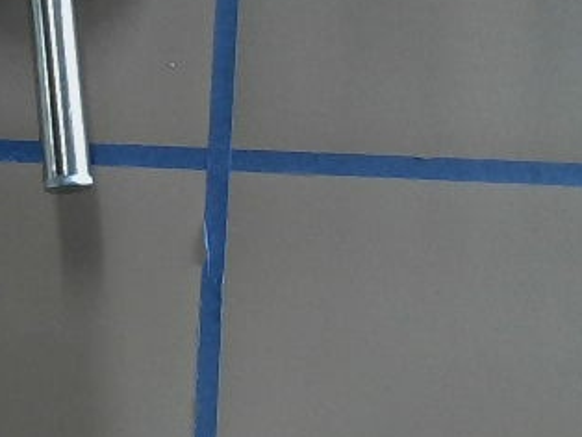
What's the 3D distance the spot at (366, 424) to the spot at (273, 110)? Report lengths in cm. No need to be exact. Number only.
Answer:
14
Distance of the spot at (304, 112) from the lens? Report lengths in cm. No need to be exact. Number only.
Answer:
38
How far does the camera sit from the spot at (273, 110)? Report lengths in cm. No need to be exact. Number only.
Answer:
38
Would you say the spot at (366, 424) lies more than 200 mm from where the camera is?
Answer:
yes
